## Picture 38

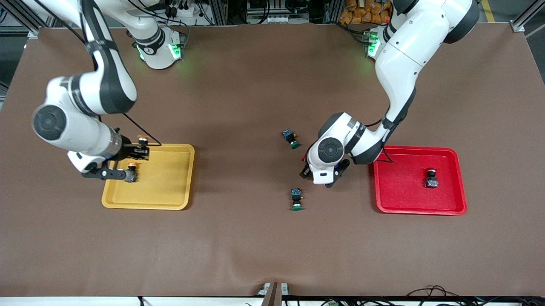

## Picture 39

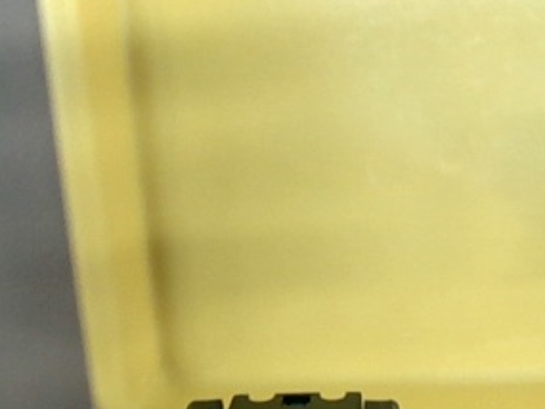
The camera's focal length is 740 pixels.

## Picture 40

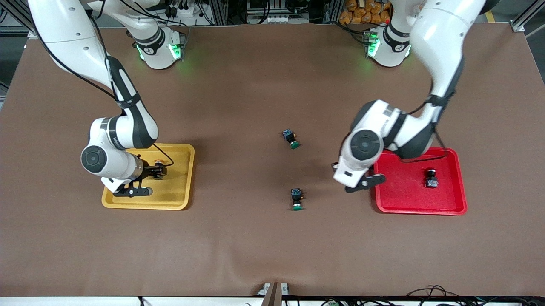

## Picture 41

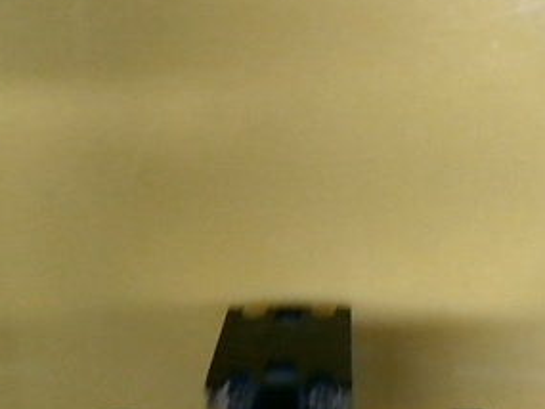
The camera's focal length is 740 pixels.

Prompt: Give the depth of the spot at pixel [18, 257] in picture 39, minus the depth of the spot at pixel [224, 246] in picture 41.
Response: 7.6 inches.

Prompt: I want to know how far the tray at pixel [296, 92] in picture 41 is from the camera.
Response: 6.3 inches.

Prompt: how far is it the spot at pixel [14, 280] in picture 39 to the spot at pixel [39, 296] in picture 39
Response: 0.6 inches.

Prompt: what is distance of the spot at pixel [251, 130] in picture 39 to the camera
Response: 13.3 inches.

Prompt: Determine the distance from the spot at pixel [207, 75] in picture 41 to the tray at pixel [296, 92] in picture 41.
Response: 0.8 inches.

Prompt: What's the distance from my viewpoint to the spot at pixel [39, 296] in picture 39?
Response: 14.7 inches.

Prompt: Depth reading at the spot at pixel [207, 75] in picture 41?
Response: 6.4 inches.

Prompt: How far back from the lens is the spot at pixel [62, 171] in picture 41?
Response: 6.8 inches.

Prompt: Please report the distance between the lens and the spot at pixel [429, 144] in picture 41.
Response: 6.3 inches.

